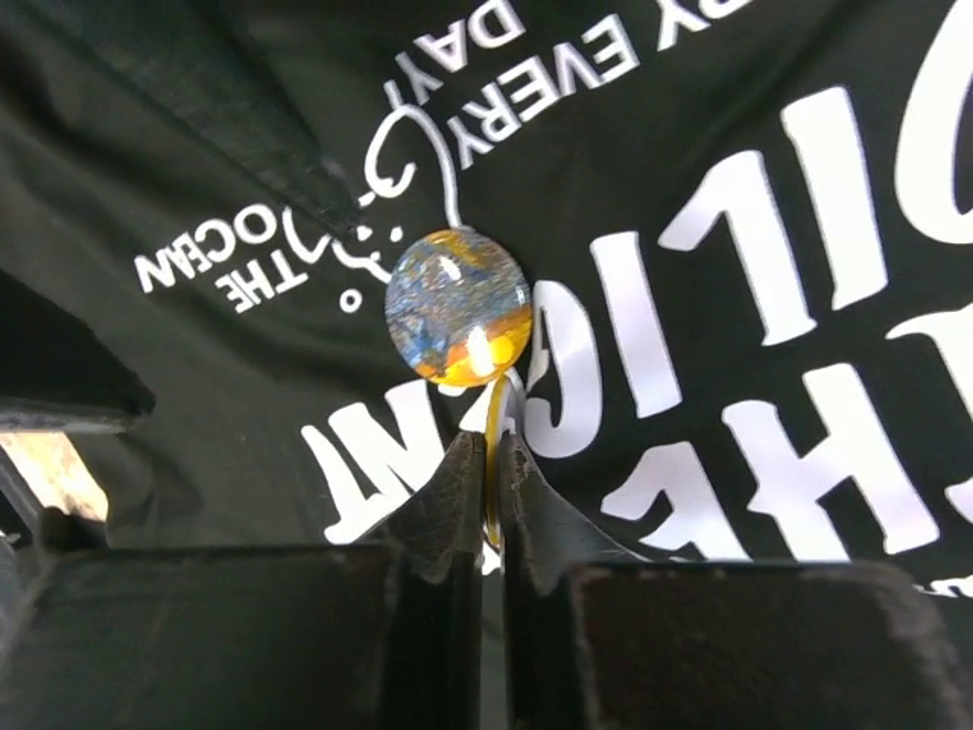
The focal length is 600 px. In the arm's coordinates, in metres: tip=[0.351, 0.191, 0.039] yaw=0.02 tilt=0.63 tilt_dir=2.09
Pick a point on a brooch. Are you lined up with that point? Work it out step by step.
Brooch: at (458, 327)
Spot straight below the gripper: (514, 420)
Error right in the picture ≈ -0.017 m
Error up in the picture ≈ 0.024 m
Picture right, in the arm's axes = (cos(yaw), sin(yaw)) = (cos(0.02), sin(0.02)) = (1.000, 0.020)
Picture up, in the arm's axes = (-sin(yaw), cos(yaw)) = (-0.020, 1.000)
Move = error right · picture right + error up · picture up = -0.017 · (1.000, 0.020) + 0.024 · (-0.020, 1.000) = (-0.017, 0.024) m
Target = tip + move = (0.351, 0.191) + (-0.017, 0.024) = (0.334, 0.215) m
Length of the move = √((-0.017)² + 0.024²) = 0.029 m
Lined up (within 0.02 m)? 0.029 ≥ 0.02, so no
